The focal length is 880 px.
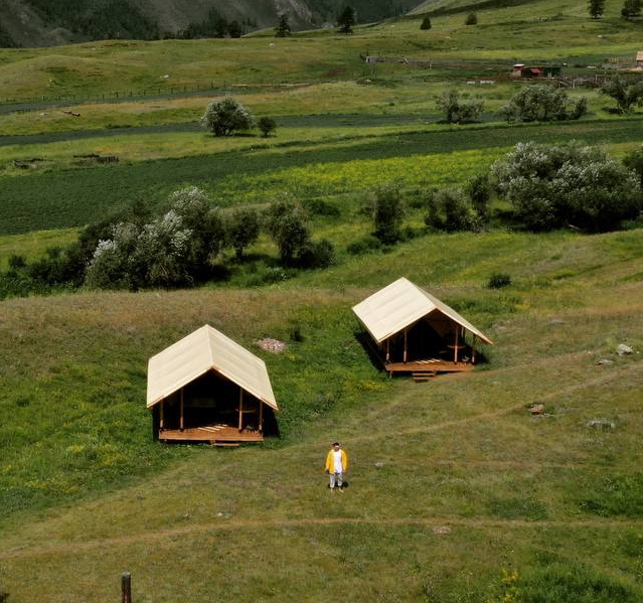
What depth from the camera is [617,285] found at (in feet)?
195

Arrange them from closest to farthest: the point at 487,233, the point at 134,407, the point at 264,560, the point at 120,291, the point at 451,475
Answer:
1. the point at 264,560
2. the point at 451,475
3. the point at 134,407
4. the point at 120,291
5. the point at 487,233

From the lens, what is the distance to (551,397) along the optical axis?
143 ft

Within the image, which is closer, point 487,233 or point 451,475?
point 451,475

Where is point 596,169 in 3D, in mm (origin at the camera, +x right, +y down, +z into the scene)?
(24791, -11894, 77834)

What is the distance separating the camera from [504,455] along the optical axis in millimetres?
38602

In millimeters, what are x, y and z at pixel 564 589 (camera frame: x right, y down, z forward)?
(7625, 8959, 28383)

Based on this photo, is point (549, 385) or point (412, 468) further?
point (549, 385)

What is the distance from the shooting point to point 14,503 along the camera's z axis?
36606mm

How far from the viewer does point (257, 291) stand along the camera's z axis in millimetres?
61374

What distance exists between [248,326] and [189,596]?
1036 inches

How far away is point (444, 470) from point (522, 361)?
44.3ft

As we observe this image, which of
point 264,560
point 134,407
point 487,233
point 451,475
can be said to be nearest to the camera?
point 264,560

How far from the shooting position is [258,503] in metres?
35.3

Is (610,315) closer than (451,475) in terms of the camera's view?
No

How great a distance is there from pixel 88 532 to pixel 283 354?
2003 centimetres

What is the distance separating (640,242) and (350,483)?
4253 centimetres

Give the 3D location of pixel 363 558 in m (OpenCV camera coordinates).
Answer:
(1.48, 8.78, 31.26)

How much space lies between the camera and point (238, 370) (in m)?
43.4

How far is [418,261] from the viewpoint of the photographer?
70949 mm

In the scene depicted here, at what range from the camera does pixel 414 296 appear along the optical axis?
51.6 meters

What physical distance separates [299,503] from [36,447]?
1335cm

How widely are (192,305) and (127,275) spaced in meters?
13.4
